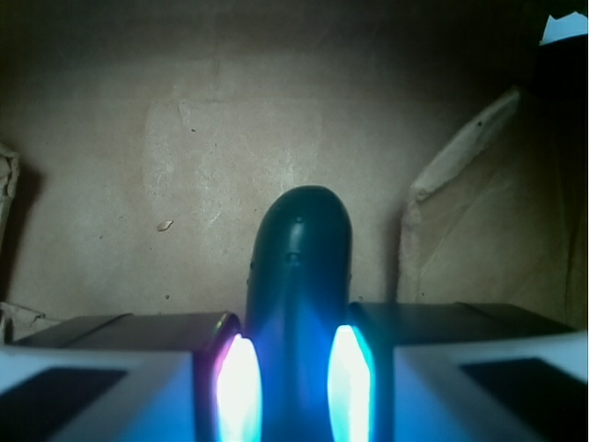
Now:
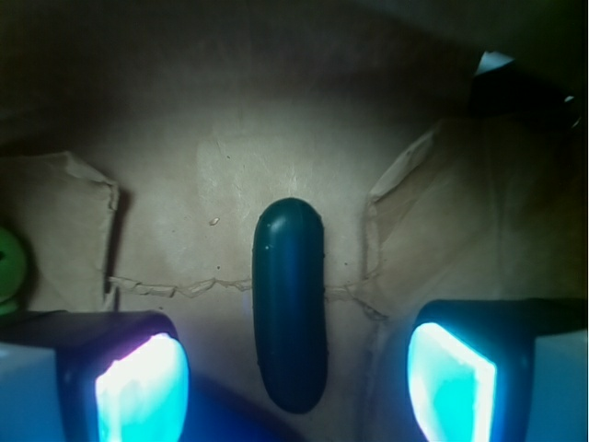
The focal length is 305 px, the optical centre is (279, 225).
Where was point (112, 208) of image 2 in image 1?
[8, 195]
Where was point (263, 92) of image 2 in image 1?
[252, 39]
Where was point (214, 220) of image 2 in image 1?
[166, 224]
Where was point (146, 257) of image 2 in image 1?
[56, 275]
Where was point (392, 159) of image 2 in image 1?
[431, 149]
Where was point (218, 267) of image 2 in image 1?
[167, 297]
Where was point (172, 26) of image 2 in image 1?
out of view
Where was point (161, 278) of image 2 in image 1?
[76, 310]
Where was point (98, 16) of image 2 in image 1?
out of view
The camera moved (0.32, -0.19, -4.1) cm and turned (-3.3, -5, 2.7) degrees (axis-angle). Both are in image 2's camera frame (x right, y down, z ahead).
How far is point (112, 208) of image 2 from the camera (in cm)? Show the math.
Same point in image 1: (8, 195)
Lens distortion: too large to triangulate
Estimated depth ≈ 11.9 cm
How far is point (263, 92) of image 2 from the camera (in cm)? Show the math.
Same point in image 1: (252, 39)
Lens distortion: small
With the camera's turn undone = (252, 39) rotated by (3.3, 5, -2.7) degrees = (269, 16)
Parallax in y = 16 − 92 = -76 px
Pixels from centre = 16 − 225 = -209 px
Depth = (focal length × move down − pixels from centre × move ahead) ÷ parallax = (305 × (-0.19) − (-209) × (-4.1)) ÷ (-76) = (-57.95 − 856.9) ÷ (-76) = -914.85 ÷ (-76) = 12.0 cm
